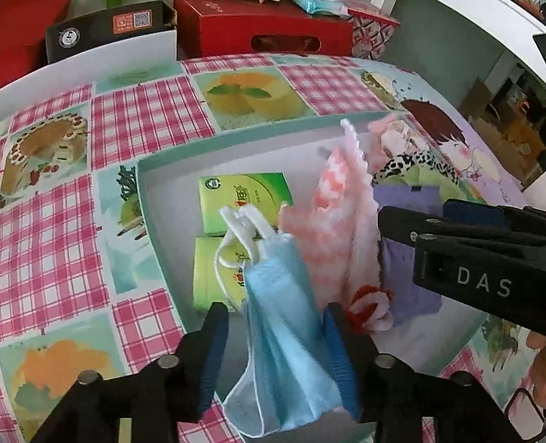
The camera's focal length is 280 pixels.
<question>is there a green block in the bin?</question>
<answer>Yes, there is.</answer>
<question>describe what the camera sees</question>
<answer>A black gripper is over a grey-green bin holding a blue face mask, green blocks and some soft pink and purple items, on a patterned cloth.</answer>
<question>Determine the distance from the surface at (284, 360) to the point at (407, 295). (Unit: centimetres) Roughly is fine. Reply in plain English.</question>
<answer>A string stretched from the surface at (284, 360) to the point at (407, 295) would measure 11 centimeters.</answer>
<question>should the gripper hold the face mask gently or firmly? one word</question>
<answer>Gently</answer>
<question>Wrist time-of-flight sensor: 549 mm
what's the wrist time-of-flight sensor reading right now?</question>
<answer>It's reading 549 mm.</answer>
